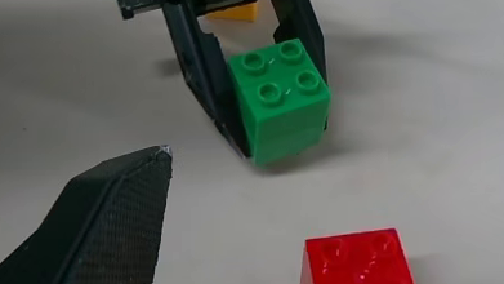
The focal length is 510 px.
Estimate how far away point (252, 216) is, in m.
0.20
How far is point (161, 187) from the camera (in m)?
0.10
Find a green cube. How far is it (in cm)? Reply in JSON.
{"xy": [284, 94], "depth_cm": 18.5}
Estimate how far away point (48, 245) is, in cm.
6.4
